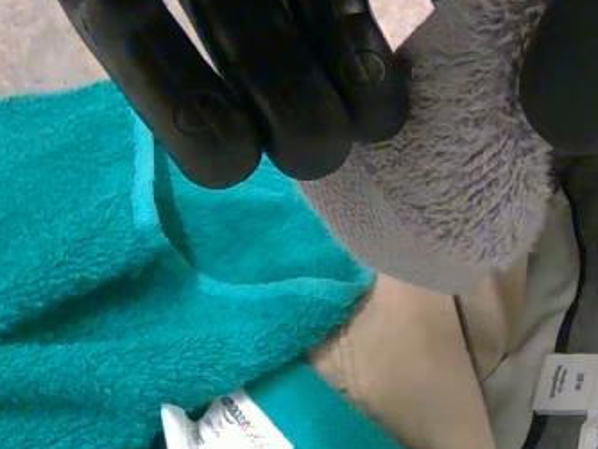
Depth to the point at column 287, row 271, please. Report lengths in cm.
25.9 cm
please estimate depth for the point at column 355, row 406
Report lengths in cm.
21.0 cm
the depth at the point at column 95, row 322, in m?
0.247 m
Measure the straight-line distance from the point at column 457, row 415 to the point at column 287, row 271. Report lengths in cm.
8.9 cm
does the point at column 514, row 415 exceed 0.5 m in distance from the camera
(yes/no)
no
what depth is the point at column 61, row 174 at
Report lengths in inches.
11.2 in
